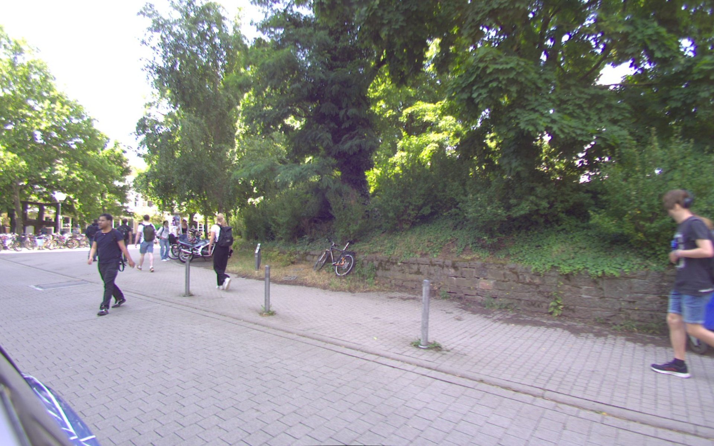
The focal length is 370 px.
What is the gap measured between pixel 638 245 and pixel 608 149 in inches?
64.3

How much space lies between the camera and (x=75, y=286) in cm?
973

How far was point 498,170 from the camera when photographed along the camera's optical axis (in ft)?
26.0

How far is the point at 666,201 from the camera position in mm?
4989

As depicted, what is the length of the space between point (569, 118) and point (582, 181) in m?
2.38

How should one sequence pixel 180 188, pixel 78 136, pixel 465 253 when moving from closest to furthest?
pixel 465 253
pixel 180 188
pixel 78 136

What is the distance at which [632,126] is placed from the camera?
6.17 m

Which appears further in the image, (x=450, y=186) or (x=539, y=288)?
(x=450, y=186)

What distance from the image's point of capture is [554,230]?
22.7ft

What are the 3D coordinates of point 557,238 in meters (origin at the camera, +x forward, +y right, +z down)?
(6.63, 3.69, 0.29)

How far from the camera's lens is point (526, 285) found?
6278mm

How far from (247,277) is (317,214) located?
3686mm

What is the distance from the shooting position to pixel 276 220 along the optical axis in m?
14.6

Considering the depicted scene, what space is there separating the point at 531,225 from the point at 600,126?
82.5 inches

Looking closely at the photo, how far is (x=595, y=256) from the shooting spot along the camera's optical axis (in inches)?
226

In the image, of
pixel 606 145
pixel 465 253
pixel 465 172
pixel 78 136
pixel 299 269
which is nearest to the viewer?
pixel 606 145

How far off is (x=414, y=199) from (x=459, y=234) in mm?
1714

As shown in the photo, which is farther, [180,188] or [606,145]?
[180,188]

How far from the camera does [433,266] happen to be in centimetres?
772

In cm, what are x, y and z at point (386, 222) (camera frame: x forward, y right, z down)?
(1111, 103, 3)

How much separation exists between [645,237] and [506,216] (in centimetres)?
199

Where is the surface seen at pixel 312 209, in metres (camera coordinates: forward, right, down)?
(13.83, -1.43, -0.46)
